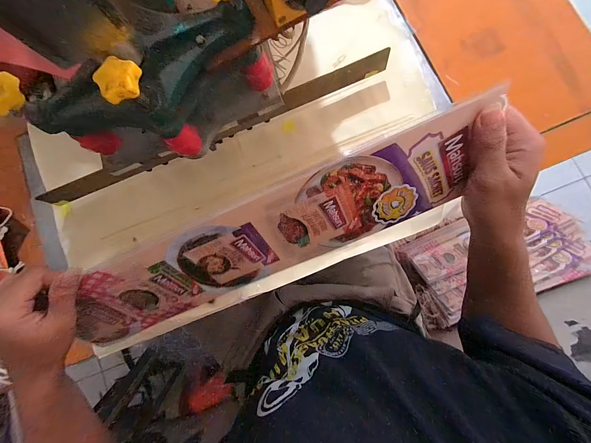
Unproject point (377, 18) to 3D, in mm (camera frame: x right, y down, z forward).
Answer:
(137, -341, 429)

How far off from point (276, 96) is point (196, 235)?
0.204 metres

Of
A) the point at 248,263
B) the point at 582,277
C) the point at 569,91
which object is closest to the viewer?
the point at 248,263

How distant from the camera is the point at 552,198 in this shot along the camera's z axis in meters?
1.208

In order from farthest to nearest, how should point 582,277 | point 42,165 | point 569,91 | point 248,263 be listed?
point 582,277, point 42,165, point 569,91, point 248,263

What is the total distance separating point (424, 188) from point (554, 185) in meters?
1.405

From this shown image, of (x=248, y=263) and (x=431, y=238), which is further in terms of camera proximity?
(x=431, y=238)

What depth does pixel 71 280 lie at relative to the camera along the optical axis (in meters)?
0.270

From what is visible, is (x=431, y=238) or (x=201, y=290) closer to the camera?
(x=201, y=290)

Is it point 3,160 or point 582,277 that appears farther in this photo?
point 582,277

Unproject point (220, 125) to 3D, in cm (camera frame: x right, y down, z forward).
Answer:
(-9.7, -12.4, 33.0)

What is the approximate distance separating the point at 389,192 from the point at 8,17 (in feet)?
1.075

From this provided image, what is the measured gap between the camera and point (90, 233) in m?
0.473

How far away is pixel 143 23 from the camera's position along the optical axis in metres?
0.234

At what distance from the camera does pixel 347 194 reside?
0.266 meters

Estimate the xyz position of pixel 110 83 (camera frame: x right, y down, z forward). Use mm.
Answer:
(-148, -111, 205)

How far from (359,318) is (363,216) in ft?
0.652

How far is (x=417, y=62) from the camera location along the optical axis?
41.3 centimetres

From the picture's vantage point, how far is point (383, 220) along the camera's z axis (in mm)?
304

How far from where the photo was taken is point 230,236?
280 millimetres

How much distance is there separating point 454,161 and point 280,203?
7.26 inches

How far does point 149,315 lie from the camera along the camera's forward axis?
35.0cm

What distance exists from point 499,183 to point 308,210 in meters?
0.181
